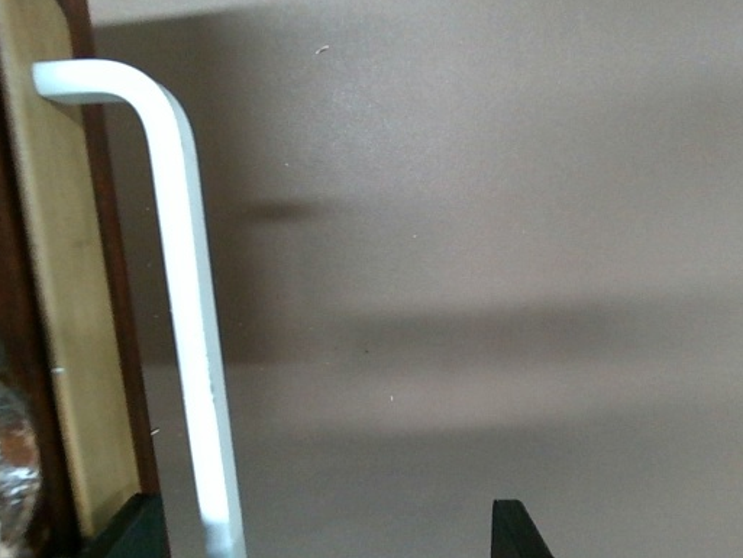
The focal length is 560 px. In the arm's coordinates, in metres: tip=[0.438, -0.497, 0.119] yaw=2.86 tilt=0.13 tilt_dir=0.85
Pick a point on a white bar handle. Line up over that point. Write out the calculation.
White bar handle: pixel (86, 81)
Spot straight below the gripper: (356, 367)
Gap right in the image ≈ -0.049 m
Gap up in the image ≈ 0.118 m
Image right, in the arm's axes = (cos(yaw), sin(yaw)) = (cos(2.86), sin(2.86)) = (-0.961, 0.278)
Image up, in the arm's axes = (-sin(yaw), cos(yaw)) = (-0.278, -0.961)
Move = gap right * image right + gap up * image up = -0.049 * (-0.961, 0.278) + 0.118 * (-0.278, -0.961) = (0.014, -0.127) m
Goal = tip + move = (0.438, -0.497) + (0.014, -0.127) = (0.452, -0.624) m
Length of the move = sqrt(0.014^2 + (-0.127)^2) = 0.128 m
Lined up already (within 0.02 m)? 0.128 >= 0.02, so no
